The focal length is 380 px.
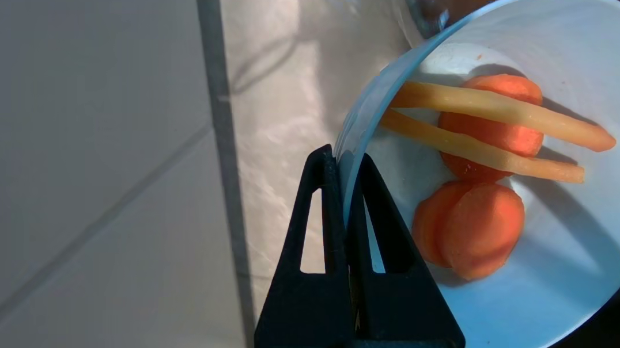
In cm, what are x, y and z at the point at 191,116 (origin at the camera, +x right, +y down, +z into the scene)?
(-13.5, -6.5, 42.2)

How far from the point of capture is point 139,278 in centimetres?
34.4

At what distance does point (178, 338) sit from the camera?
0.429 meters

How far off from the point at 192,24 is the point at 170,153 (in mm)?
147

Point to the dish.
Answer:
(559,287)

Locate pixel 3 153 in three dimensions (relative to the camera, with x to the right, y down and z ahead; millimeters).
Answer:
(-174, -12, 208)

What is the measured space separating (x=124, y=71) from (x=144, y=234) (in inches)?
5.84

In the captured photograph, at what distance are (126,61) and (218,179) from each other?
223 millimetres

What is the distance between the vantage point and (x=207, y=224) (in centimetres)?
48.3

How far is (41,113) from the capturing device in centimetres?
23.2

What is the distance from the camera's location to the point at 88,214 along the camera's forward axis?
277 mm

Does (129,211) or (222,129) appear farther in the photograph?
(222,129)

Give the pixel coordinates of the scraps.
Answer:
(484, 149)

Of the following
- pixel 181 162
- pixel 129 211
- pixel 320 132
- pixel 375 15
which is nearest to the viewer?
pixel 129 211

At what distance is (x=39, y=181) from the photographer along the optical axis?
0.765ft

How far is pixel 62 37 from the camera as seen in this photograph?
24.3 centimetres

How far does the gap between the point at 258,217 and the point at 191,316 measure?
0.244 m

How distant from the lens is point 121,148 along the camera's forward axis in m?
0.309
